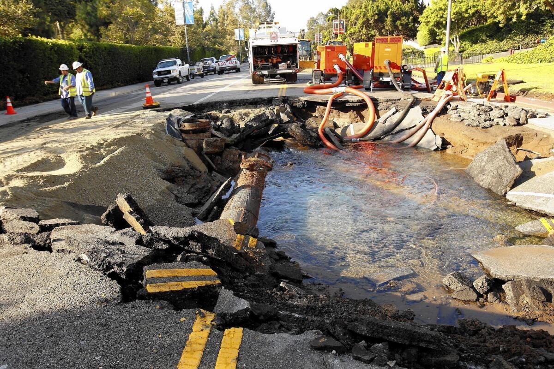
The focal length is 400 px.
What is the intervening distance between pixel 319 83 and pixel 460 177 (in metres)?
11.4

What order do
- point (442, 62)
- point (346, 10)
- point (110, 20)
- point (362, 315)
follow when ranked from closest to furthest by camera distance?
point (362, 315) < point (442, 62) < point (110, 20) < point (346, 10)

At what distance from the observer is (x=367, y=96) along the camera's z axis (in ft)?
46.1

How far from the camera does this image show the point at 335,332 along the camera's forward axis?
3.26 m

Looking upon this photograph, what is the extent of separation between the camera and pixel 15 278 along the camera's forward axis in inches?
153

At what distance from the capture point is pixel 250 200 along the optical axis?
762 centimetres

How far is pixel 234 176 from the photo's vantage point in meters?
10.6

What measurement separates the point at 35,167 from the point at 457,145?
11.3 m

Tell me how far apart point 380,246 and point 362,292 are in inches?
56.2

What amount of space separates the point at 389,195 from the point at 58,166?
6860 millimetres

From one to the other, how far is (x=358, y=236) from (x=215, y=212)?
9.07 feet

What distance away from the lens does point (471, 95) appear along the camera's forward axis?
54.7ft

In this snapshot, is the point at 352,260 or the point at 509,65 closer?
the point at 352,260

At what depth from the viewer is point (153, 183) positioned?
26.2 feet

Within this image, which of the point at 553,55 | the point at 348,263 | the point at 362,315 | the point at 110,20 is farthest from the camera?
the point at 110,20

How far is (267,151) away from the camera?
12828mm

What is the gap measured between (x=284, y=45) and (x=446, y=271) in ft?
63.8

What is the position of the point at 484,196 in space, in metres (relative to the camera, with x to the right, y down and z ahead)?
(4.59, 0.26, 8.77)

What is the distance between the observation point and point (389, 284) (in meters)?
5.56

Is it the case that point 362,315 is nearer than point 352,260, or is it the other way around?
point 362,315

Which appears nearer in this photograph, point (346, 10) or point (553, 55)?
point (553, 55)

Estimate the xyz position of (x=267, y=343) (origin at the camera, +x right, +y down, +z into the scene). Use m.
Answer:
(-0.07, 1.22, 3.04)

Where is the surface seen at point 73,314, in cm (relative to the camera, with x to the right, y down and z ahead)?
(-169, 108, 329)
